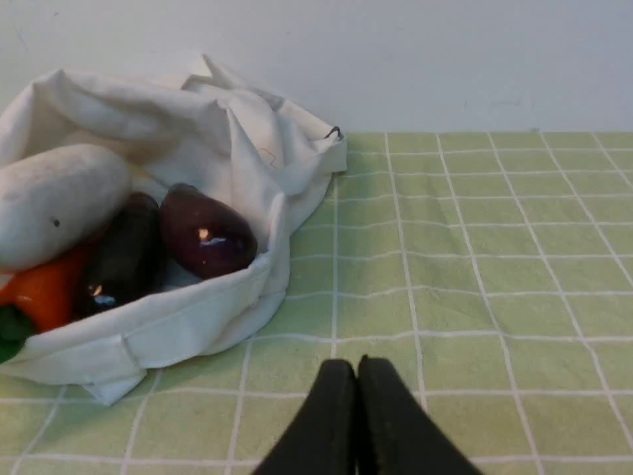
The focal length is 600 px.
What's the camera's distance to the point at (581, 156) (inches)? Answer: I'd say 21.0 in.
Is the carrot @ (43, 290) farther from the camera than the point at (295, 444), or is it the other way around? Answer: The carrot @ (43, 290), by depth.
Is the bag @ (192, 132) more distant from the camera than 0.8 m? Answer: no
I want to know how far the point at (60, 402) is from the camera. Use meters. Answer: That's 0.315 m.
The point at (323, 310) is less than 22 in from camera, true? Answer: yes
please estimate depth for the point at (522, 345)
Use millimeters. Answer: Somewhere near 349 mm.
